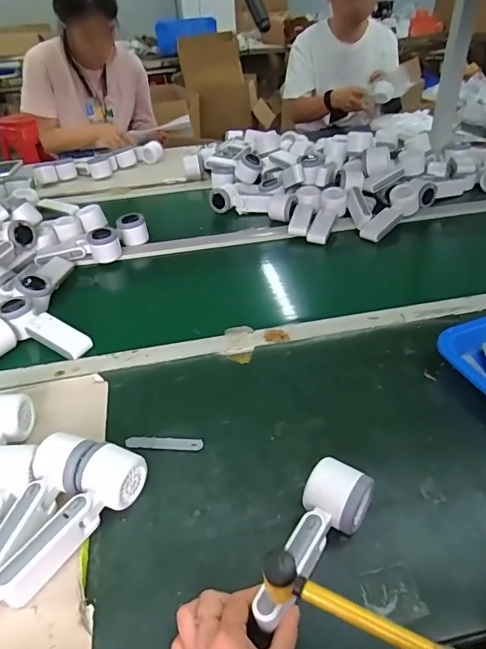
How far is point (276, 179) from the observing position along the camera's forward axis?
113.3 centimetres

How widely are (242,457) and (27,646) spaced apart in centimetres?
26.6

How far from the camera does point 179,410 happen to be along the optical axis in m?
0.604

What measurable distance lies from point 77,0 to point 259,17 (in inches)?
45.96

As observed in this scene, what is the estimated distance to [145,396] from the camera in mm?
628

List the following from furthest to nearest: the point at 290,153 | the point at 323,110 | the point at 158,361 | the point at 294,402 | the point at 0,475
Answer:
1. the point at 323,110
2. the point at 290,153
3. the point at 158,361
4. the point at 294,402
5. the point at 0,475

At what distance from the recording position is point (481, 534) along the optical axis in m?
0.460

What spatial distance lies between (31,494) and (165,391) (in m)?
0.213

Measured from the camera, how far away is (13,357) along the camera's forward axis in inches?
29.39

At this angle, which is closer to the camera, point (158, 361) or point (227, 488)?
point (227, 488)

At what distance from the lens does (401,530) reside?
0.466m

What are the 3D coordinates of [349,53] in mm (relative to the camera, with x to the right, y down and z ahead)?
(407, -1040, 1776)

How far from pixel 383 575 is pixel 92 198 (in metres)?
1.126

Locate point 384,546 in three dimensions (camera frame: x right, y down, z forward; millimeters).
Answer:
(139, 218, 454)

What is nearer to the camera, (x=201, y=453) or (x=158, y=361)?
(x=201, y=453)

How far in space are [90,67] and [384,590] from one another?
5.404ft

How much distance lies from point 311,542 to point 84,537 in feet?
0.736

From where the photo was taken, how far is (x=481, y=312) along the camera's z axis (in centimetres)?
72.4

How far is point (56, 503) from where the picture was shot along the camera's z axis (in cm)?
49.7

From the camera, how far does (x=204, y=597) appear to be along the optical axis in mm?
393

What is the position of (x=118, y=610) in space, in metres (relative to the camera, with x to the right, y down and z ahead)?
(-0.113, 0.260, 0.421)

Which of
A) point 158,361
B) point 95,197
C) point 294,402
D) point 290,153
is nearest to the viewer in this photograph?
point 294,402
